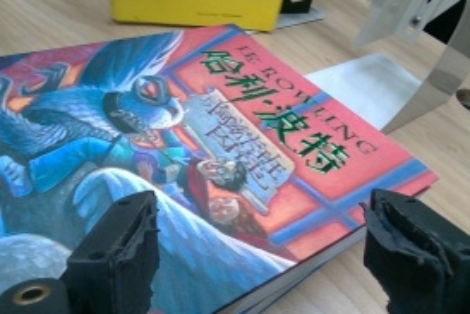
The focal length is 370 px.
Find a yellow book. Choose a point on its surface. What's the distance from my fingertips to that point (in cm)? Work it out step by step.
Where the fingertips would meet: at (260, 217), depth ≈ 11.2 cm
Yellow book: at (167, 4), depth ≈ 31.6 cm
Forward = object depth - fingertip depth = 31.6 - 11.2 = 20.4 cm
Right of the fingertips ≈ -6.2 cm
Down from the fingertips ≈ -16.6 cm
Total distance = sqrt(forward^2 + right^2 + down^2) = sqrt(20.4^2 + (-6.2)^2 + (-16.6)^2) = 27.0 cm
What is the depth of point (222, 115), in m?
0.187
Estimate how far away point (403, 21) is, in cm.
35.6
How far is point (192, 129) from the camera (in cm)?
17.7
